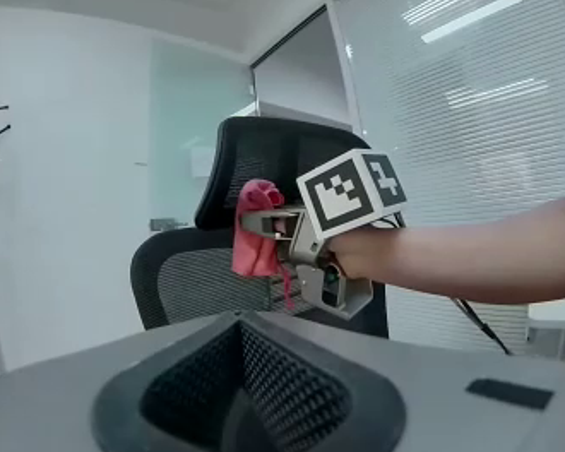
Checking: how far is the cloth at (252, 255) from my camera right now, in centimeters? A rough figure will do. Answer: Roughly 33 centimeters.
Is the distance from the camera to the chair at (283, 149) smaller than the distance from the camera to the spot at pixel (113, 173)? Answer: Yes.
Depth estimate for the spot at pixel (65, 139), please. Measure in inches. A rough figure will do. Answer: The depth is 45 inches.
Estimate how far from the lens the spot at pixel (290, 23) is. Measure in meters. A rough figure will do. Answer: Depth: 1.56 meters.
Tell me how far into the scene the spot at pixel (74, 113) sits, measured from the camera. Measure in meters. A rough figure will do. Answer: The camera is 1.16 meters from the spot at pixel (74, 113).
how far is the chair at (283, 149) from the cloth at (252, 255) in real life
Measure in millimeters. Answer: My estimate is 185 millimeters.
